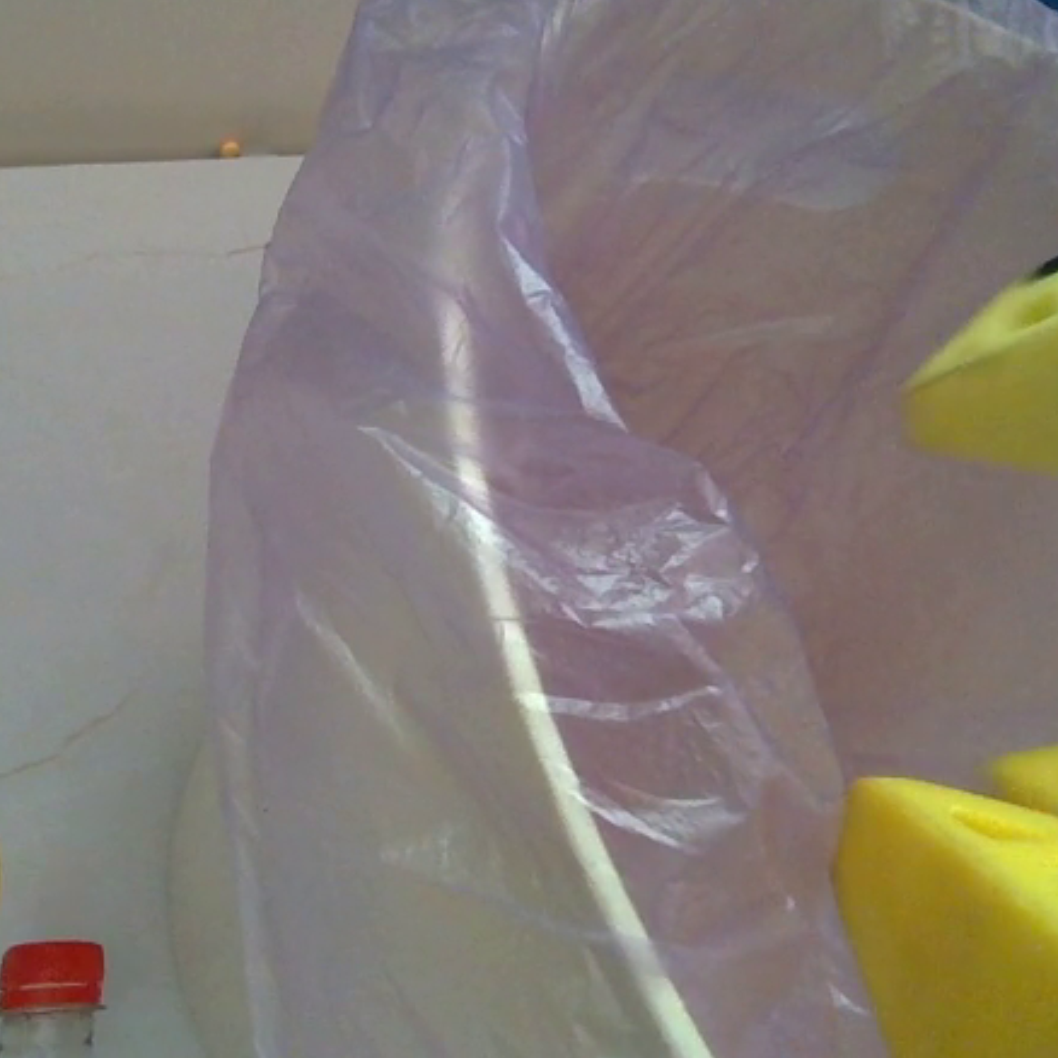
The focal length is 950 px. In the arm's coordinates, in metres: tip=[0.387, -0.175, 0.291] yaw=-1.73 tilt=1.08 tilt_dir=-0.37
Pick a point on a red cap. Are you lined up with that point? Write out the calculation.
Red cap: pixel (51, 977)
Where the gripper would land if it went straight down: (411, 833)
Error right in the image ≈ -0.022 m
Error up in the image ≈ 0.010 m, after correcting for the viewing angle (in raw pixels, the point is below the landing spot)
Image right, in the arm's axes = (cos(yaw), sin(yaw)) = (cos(-1.73), sin(-1.73)) = (-0.159, -0.987)
Image up, in the arm's axes = (-sin(yaw), cos(yaw)) = (0.987, -0.159)
Move = error right × image right + error up × image up = -0.022 × (-0.159, -0.987) + 0.010 × (0.987, -0.159) = (0.013, 0.020) m
Goal = tip + move = (0.387, -0.175) + (0.013, 0.020) = (0.400, -0.155) m
Length of the move = √(0.013² + 0.020²) = 0.024 m
Lined up (within 0.02 m)? 0.024 ≥ 0.02, so no
